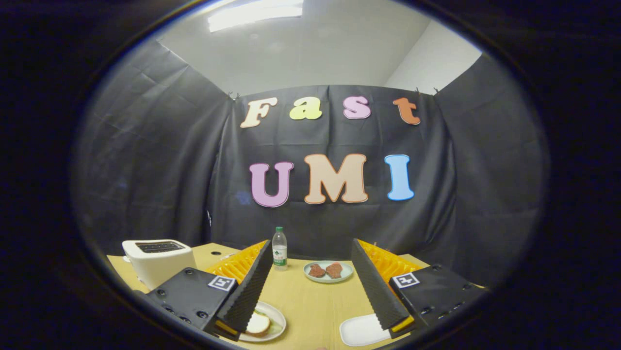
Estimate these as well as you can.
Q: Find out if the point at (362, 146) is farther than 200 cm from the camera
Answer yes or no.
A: no
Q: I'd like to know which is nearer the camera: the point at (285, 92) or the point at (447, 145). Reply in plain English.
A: Looking at the point at (285, 92) and the point at (447, 145), the camera sits closer to the point at (447, 145).
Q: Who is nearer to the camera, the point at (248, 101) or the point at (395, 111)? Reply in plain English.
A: Between the point at (248, 101) and the point at (395, 111), the one closer to the camera is the point at (395, 111).
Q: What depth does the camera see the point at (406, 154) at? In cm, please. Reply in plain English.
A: The point at (406, 154) sits 91.5 cm from the camera.
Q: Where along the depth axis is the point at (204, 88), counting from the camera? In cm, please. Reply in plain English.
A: The point at (204, 88) is at a depth of 84.1 cm.
